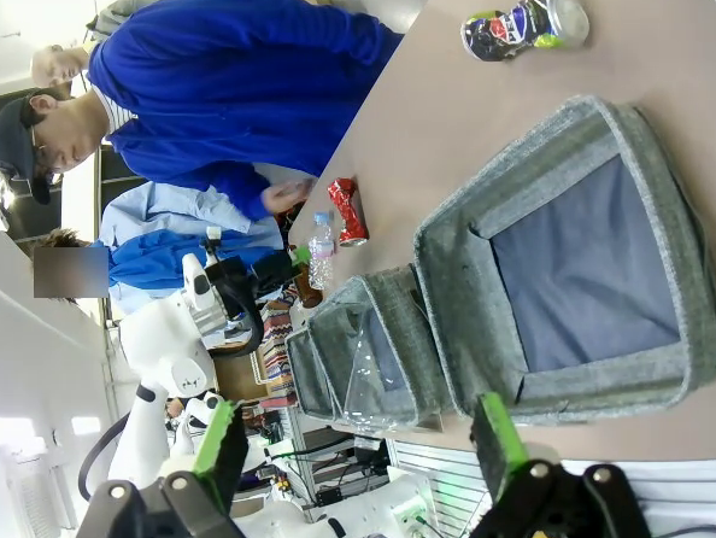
The spot at pixel [392, 169] appears at a camera distance of twenty-seven inches.
A string stretched from the spot at pixel [377, 281] to the spot at pixel [392, 169] would measure eight inches.
Of the spot at pixel [377, 281] and the spot at pixel [551, 416], the more distant from the viewpoint is the spot at pixel [377, 281].
